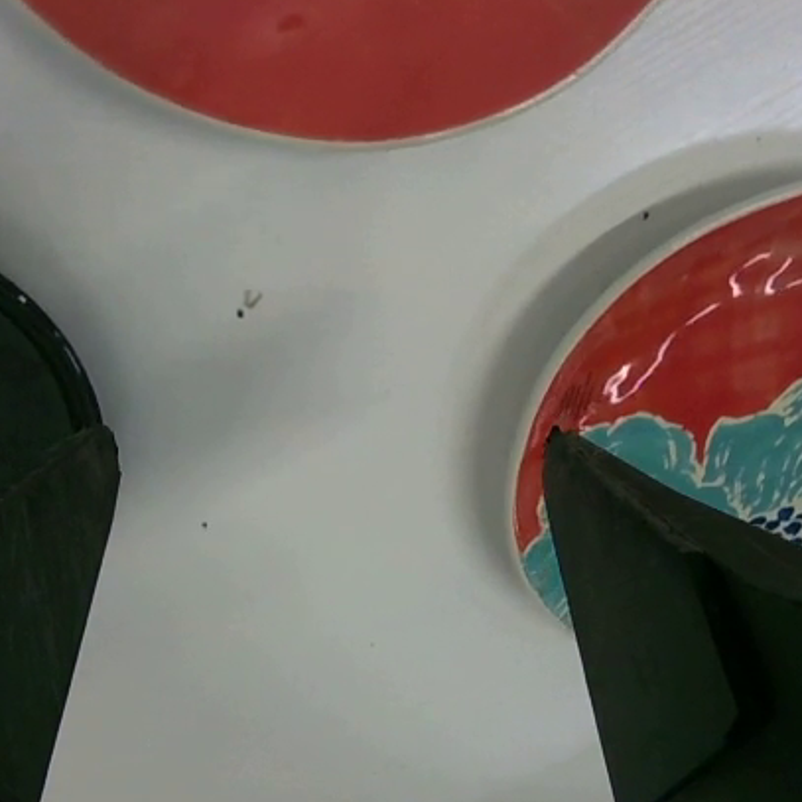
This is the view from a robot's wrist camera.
Input: How much distance separates the camera from the plate seen at column 781, row 367? Measure in centimeters.
Output: ~27.4 cm
Input: Checking alignment with the plate seen at column 781, row 367: does the arm go left or right?
Output: right
